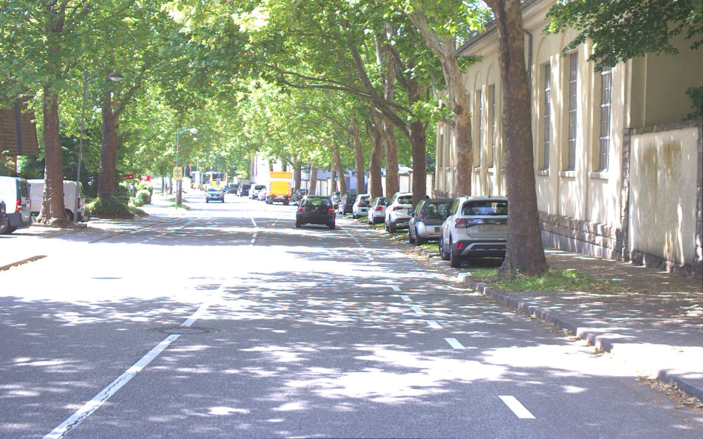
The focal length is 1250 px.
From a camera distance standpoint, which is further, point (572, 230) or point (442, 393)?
point (572, 230)

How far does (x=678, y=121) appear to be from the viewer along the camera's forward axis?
28057mm

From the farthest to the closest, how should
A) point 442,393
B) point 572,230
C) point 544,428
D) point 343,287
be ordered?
1. point 572,230
2. point 343,287
3. point 442,393
4. point 544,428

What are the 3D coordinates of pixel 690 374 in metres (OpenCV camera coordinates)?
(2.79, 1.29, 10.27)

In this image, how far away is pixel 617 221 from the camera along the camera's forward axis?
1186 inches

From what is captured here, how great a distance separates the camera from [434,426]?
27.5 feet

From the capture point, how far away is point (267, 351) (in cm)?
1216

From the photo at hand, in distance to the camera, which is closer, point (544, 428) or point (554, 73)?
point (544, 428)

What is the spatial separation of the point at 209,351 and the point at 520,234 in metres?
10.7

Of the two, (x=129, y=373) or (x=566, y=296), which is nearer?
(x=129, y=373)

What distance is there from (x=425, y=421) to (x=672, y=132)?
17.6 m

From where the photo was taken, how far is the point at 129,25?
41.3 m

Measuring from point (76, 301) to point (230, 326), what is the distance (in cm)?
372

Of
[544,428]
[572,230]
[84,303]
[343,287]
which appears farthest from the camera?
[572,230]

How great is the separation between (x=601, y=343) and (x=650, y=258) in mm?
13783

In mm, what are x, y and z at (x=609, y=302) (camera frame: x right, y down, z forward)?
(3549, 1182, 17118)

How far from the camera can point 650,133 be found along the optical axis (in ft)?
87.9

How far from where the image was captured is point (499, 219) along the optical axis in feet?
88.3

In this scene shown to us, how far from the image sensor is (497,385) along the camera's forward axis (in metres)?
10.1

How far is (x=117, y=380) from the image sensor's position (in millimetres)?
10133

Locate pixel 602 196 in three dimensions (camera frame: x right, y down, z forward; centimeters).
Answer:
(640, -46, 3173)

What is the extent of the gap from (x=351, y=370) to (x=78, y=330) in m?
4.09

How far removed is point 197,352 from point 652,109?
60.7 feet
